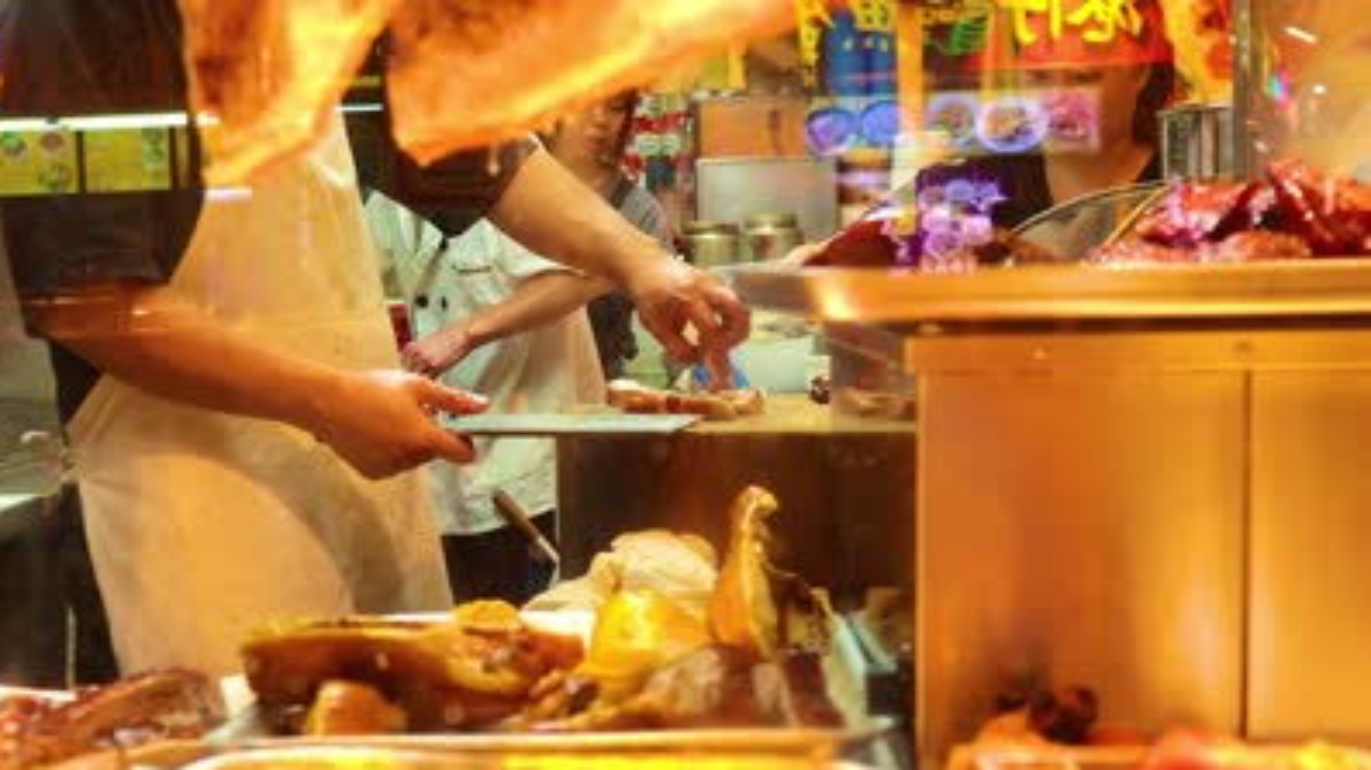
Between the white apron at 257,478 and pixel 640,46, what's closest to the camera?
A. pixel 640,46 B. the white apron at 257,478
A.
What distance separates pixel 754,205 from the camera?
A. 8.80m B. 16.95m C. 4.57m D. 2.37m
D.
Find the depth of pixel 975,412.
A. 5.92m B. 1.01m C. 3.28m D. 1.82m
D.
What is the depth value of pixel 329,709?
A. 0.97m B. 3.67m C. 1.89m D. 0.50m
C.
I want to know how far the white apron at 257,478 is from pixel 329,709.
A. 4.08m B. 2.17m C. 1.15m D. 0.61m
D.
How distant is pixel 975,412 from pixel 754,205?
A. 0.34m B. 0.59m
B.
